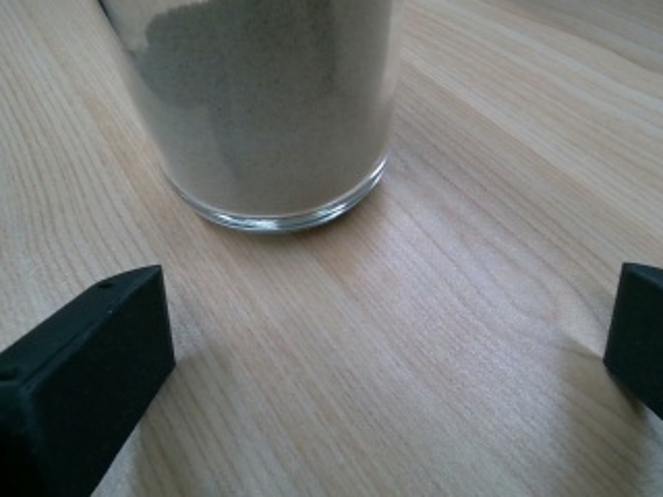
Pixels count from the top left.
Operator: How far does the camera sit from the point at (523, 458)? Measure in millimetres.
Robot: roughly 62 mm
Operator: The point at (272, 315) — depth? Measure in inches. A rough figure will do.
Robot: roughly 3 in
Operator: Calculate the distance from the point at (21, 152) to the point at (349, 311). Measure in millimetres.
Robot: roughly 82 mm
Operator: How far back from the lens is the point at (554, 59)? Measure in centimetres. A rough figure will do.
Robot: roughly 12 cm
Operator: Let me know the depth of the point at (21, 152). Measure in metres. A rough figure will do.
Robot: roughly 0.10 m
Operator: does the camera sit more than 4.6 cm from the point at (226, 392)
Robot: yep
